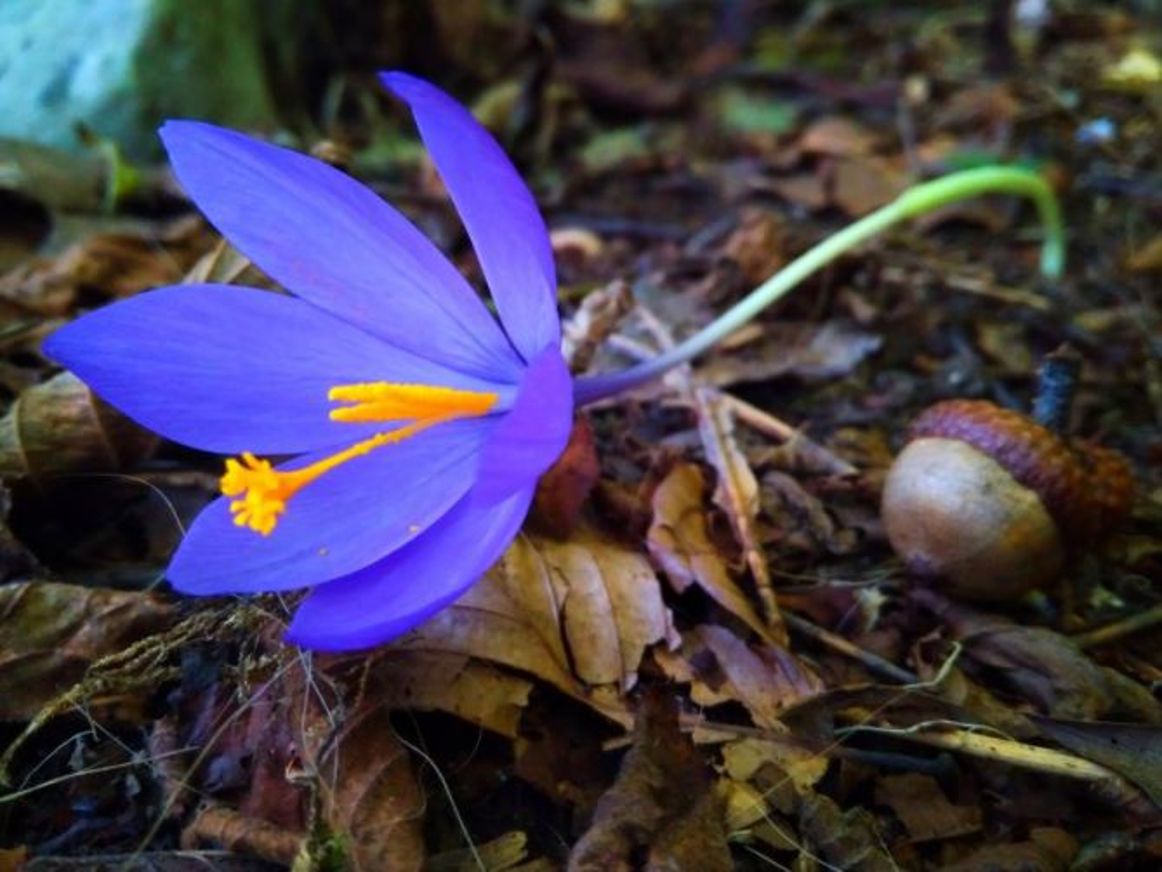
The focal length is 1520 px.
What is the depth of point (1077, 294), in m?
0.199
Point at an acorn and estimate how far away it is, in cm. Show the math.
Location: (997, 499)
Opposite edges: (883, 499), (1131, 499)
Span in pixels = 1131 − 883 = 248 px
True span ≈ 2.2 cm
Depth = focal length × true span / span in pixels = 1520 × 2.2 / 248 = 13.5 cm
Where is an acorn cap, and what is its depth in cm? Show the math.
Location: (1030, 461)
Opposite edges: (937, 403), (1114, 525)
Span in pixels = √((1114 − 937)² + (525 − 403)²) = 215 px
True span ≈ 1.9 cm
Depth = focal length × true span / span in pixels = 1520 × 1.9 / 215 = 13.4 cm
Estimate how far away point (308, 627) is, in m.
0.112
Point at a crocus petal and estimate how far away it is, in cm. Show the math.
Location: (233, 365)
Opposite edges: (46, 348), (494, 389)
Span in pixels = √((494 − 46)² + (389 − 348)²) = 450 px
True span ≈ 3.7 cm
Depth = focal length × true span / span in pixels = 1520 × 3.7 / 450 = 12.5 cm
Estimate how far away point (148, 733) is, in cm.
12.3
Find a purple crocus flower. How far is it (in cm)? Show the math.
Location: (348, 376)
Opposite edges: (358, 647), (384, 79)
Span in pixels = √((384 − 358)² + (647 − 79)²) = 569 px
True span ≈ 4.6 cm
Depth = focal length × true span / span in pixels = 1520 × 4.6 / 569 = 12.3 cm
